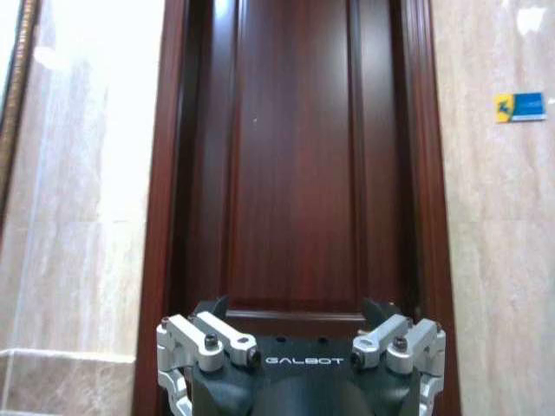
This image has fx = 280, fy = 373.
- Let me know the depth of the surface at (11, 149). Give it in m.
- 0.817 m.
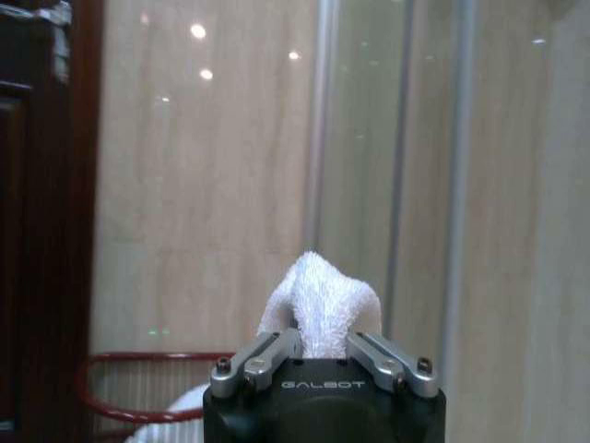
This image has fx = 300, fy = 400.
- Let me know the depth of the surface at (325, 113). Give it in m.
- 0.766 m.
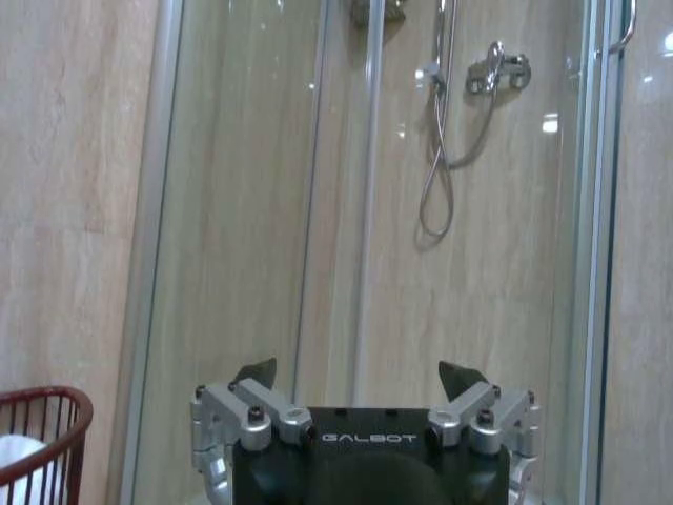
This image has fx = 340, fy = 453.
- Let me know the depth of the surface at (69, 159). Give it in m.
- 0.591 m.
